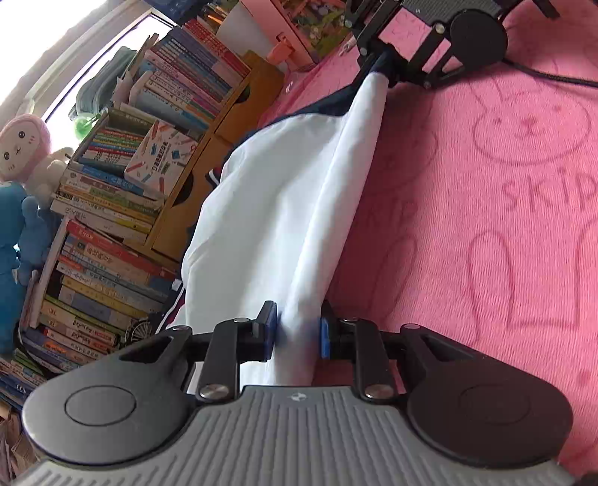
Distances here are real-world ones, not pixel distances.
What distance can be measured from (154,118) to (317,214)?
1.579 ft

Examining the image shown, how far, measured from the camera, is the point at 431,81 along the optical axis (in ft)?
0.561

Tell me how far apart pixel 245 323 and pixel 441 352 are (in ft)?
0.232

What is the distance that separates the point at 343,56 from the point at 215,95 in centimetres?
28.6

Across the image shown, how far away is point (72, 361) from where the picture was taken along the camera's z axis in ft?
1.027

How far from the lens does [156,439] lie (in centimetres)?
4.1

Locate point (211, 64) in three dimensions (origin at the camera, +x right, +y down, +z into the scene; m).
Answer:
(-0.197, -0.403, 0.516)

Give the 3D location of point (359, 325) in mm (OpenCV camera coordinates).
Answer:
(22, 30, 96)

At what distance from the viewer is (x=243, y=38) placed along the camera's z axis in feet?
1.629

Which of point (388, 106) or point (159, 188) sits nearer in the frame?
point (388, 106)

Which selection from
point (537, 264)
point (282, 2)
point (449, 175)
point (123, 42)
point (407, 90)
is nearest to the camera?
point (537, 264)

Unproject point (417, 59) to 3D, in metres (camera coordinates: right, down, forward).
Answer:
(0.088, -0.137, 0.161)

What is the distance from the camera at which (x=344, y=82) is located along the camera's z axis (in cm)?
32.3

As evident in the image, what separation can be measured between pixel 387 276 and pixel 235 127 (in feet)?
1.507

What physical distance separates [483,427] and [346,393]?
1.40 inches

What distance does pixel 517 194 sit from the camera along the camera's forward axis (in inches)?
4.01

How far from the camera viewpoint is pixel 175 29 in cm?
45.9

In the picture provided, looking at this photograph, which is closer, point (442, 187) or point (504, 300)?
point (504, 300)

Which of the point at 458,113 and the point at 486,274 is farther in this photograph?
the point at 458,113

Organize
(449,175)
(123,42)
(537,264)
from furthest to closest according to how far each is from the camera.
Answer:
(123,42), (449,175), (537,264)

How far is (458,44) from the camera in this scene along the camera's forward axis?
13.3 cm

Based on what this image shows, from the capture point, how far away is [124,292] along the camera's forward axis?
1.314ft

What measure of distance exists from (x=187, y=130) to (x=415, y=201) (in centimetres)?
46.6
